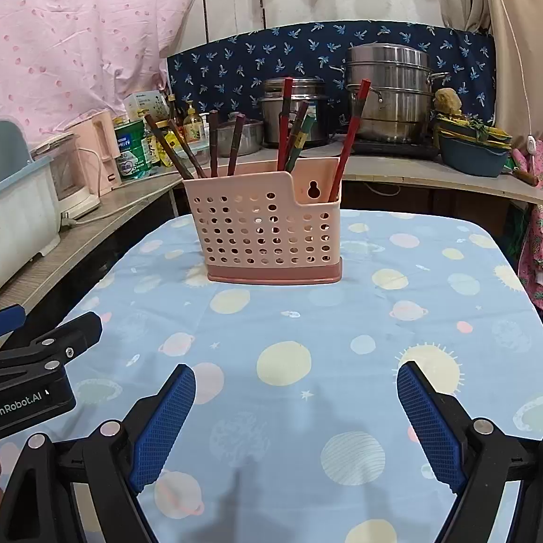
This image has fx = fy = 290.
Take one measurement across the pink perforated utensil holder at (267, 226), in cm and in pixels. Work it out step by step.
True size: about 16.1 cm
Edge pixels: (260, 161), (267, 284)
Size in pixels = sqrt((267 - 260)^2 + (284 - 161)^2) = 123 px
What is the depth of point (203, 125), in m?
1.075
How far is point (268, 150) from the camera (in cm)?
94.8
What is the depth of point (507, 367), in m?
0.233
